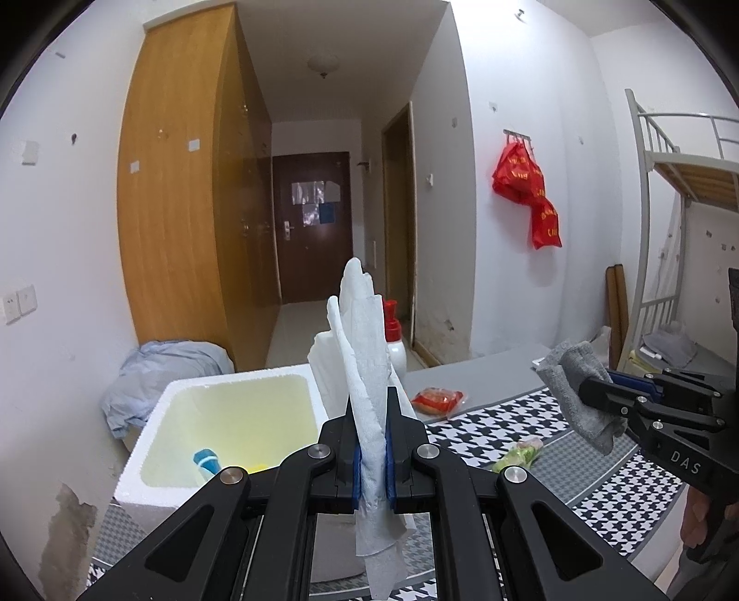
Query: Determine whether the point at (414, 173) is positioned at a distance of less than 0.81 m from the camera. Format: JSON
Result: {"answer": false}
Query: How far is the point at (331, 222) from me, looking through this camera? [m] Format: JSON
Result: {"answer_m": 3.63}
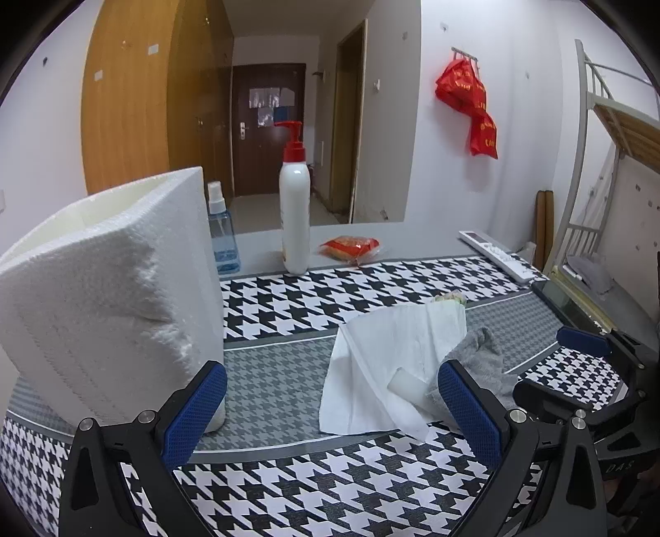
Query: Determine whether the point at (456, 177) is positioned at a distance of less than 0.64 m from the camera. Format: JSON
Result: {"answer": false}
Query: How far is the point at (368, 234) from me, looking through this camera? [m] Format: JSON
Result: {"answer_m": 0.47}
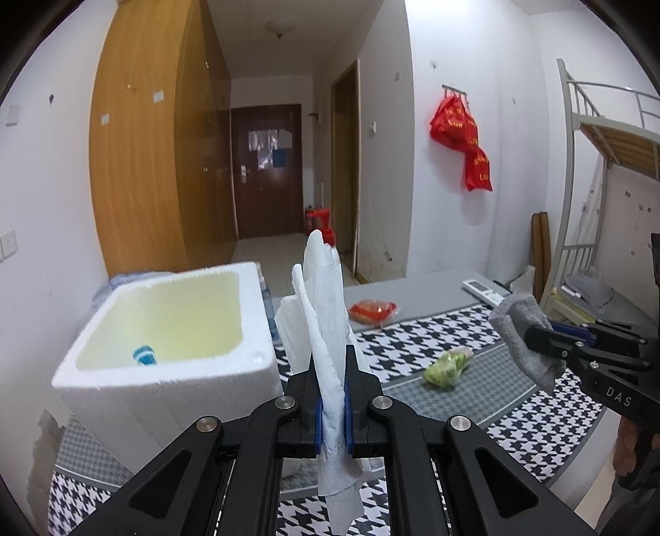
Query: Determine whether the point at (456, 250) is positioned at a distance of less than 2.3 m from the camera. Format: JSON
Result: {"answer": true}
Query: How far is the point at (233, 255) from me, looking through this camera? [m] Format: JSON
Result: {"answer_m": 3.04}
